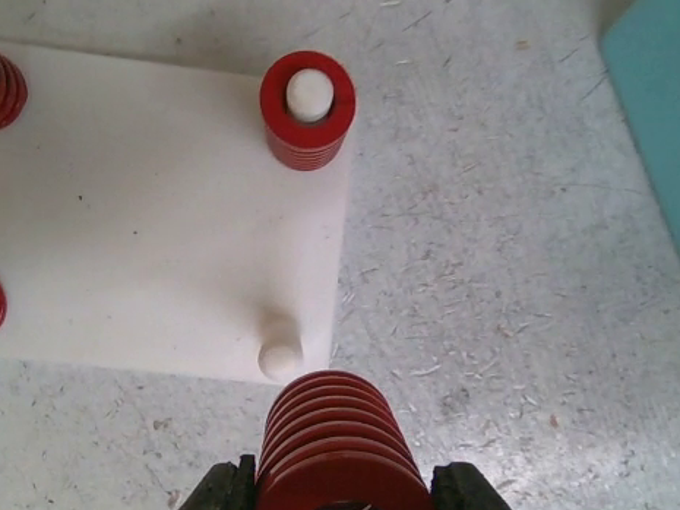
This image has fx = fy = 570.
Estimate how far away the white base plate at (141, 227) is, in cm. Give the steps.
True size ~ 11.8 cm
Edge pixels: (119, 367), (149, 63)
Size in pixels = sqrt((149 - 119)**2 + (367 - 63)**2) = 305 px
Depth = focal length * true size / size in pixels = 570 * 11.8 / 305 = 22.1 cm
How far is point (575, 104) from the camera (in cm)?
24.8
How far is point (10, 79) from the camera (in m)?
0.202
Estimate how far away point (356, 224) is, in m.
0.243
